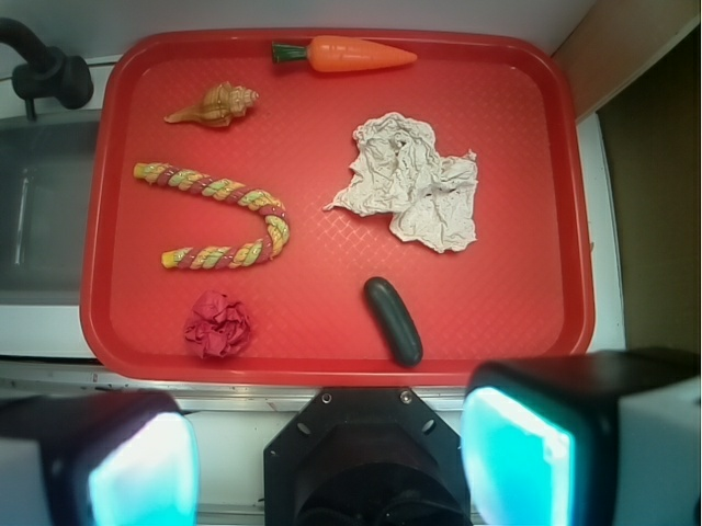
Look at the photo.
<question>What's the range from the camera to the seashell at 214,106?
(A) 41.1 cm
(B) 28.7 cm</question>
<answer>(B)</answer>
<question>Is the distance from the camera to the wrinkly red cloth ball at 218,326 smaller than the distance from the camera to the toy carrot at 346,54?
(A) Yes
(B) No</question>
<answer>(A)</answer>
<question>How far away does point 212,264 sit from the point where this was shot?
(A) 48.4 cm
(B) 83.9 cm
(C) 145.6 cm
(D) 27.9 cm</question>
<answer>(D)</answer>
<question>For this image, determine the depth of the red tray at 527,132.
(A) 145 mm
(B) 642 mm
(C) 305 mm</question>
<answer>(C)</answer>
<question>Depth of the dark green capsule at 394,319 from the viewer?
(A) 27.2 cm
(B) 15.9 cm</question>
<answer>(A)</answer>
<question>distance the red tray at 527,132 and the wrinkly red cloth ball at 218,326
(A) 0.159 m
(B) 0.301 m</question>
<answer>(B)</answer>
